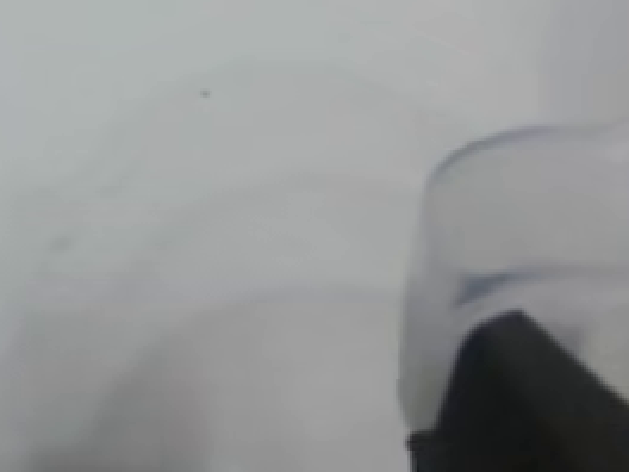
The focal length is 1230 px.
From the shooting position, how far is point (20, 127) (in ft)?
0.719

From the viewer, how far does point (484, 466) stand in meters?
0.106

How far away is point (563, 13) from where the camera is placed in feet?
0.781

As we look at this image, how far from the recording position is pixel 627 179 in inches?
8.41

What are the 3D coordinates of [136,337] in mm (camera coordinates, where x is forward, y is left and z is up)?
(194, 28, -16)

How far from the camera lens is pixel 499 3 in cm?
24.0

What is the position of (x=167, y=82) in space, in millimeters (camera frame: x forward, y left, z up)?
(227, 27, 28)

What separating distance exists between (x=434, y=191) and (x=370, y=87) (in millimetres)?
26

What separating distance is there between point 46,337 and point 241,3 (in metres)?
0.082

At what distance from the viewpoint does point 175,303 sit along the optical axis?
0.198 meters

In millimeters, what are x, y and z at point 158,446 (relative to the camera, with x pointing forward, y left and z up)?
(184, 23, -31)

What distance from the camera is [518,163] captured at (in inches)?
8.50

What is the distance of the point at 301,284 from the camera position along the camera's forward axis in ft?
0.658

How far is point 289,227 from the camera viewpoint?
207 mm

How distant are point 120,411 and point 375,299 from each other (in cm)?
4.4

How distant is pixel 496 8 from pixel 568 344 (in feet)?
0.244

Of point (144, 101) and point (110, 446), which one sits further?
point (144, 101)

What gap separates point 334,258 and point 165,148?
3.7cm

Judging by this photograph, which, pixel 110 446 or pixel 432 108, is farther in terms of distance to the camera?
pixel 432 108
